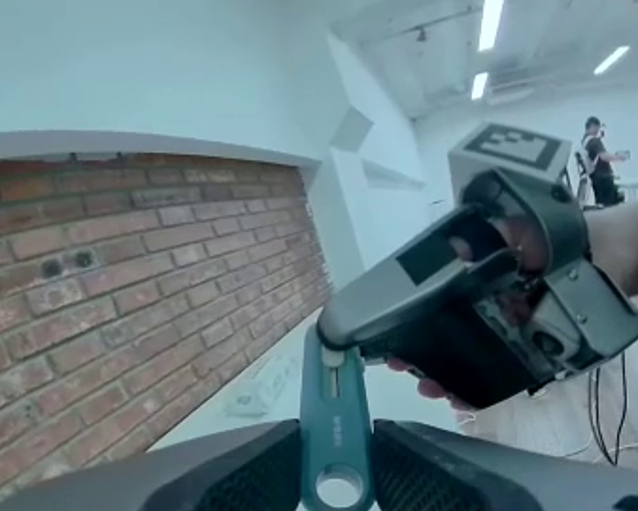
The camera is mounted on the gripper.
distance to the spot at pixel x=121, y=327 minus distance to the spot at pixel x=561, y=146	0.395m.
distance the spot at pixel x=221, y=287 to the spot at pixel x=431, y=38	3.671m.
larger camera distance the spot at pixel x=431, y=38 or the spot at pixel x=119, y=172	The spot at pixel x=431, y=38.
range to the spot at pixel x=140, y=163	0.666m.
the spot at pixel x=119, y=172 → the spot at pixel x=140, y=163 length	0.070m.
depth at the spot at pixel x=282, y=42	1.224m.
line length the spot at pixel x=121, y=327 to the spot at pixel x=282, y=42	1.386m.
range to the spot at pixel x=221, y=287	0.821m.
